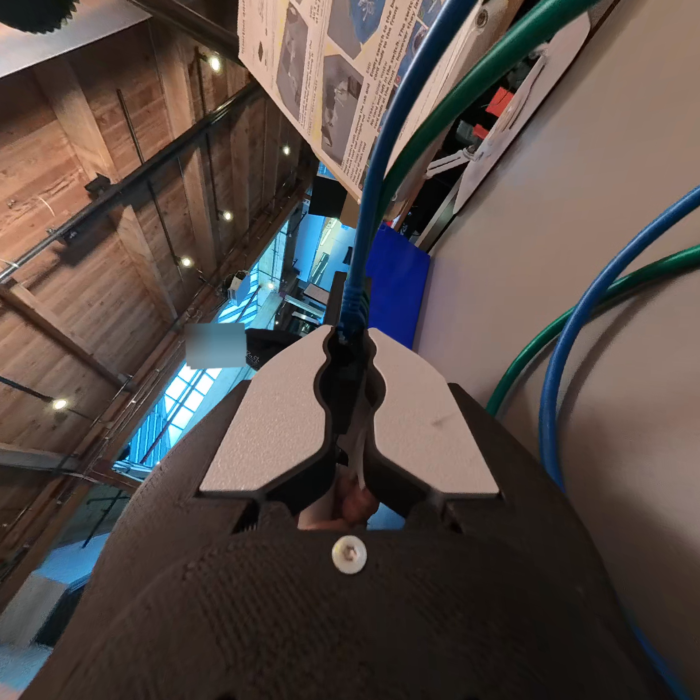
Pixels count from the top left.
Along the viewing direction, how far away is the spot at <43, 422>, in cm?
360.9 cm
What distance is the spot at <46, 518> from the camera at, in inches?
152.6 in
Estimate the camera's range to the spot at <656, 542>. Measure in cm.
8.3 cm
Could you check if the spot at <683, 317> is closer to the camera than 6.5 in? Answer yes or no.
yes
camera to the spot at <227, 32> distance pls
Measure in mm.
721 mm
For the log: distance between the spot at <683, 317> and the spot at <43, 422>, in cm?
530.8 cm
